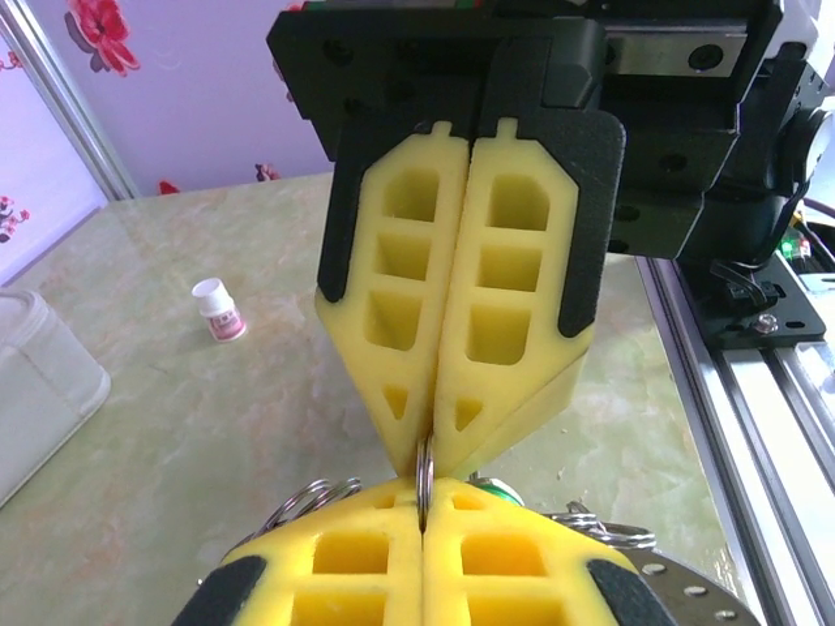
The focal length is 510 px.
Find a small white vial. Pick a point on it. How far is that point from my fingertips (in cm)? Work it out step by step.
Where the fingertips would meet: at (423, 472), depth ≈ 9.5 cm
Small white vial: at (215, 305), depth ≈ 42.3 cm
Forward = object depth - fingertip depth = 42.3 - 9.5 = 32.8 cm
Right of the fingertips ≈ -16.8 cm
Down from the fingertips ≈ -3.5 cm
Distance = √(forward² + right² + down²) = √(32.8² + (-16.8)² + (-3.5)²) = 37.0 cm
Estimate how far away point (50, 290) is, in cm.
58.9
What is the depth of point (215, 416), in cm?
37.8
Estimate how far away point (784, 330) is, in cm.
32.5
